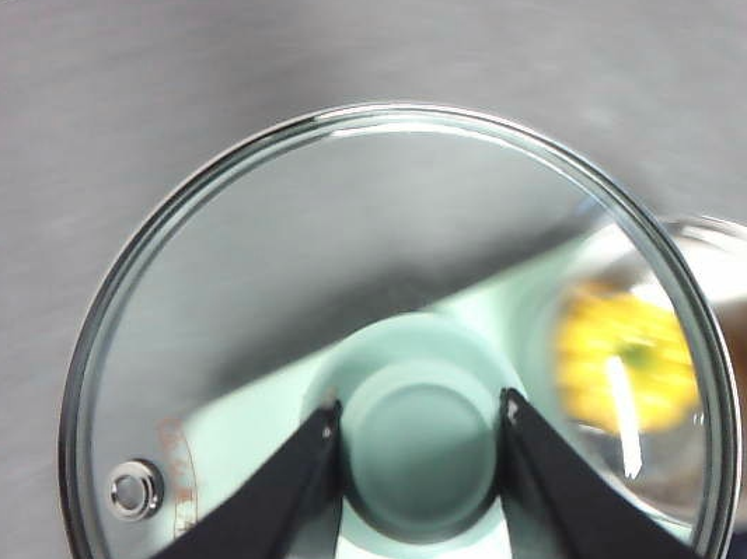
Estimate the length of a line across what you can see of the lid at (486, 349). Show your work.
Actual span ≈ 15.3 cm
Endpoints: (76, 349), (723, 349)
Span in pixels = 723 − 76 = 647 px
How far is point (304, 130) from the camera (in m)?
0.16
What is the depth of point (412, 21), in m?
0.53
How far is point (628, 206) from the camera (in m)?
0.16
